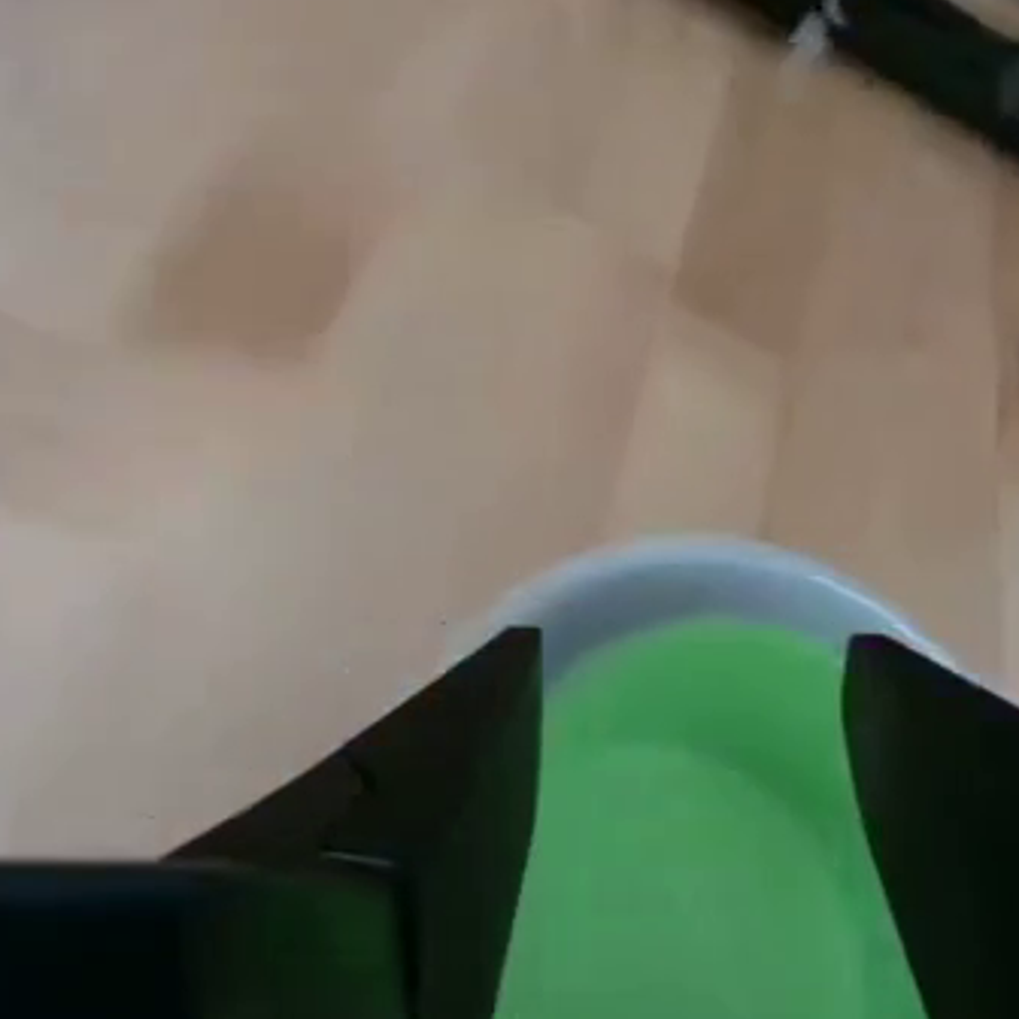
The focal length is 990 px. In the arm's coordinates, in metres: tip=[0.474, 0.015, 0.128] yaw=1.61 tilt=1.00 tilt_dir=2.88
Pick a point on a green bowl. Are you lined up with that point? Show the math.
Green bowl: pixel (683, 811)
Where the gripper would land, going straight down: (391, 897)
Error right in the picture ≈ 0.064 m
Error up in the picture ≈ 0.022 m
Picture right, in the arm's axes = (cos(yaw), sin(yaw)) = (cos(1.61), sin(1.61)) = (-0.039, 0.999)
Picture up, in the arm's axes = (-sin(yaw), cos(yaw)) = (-0.999, -0.039)
Move = error right × picture right + error up × picture up = 0.064 × (-0.039, 0.999) + 0.022 × (-0.999, -0.039) = (-0.024, 0.063) m
New position = tip + move = (0.474, 0.015) + (-0.024, 0.063) = (0.450, 0.078) m
Distance to move = √((-0.024)² + 0.063²) = 0.067 m
Lined up (within 0.02 m)? 0.067 ≥ 0.02, so no
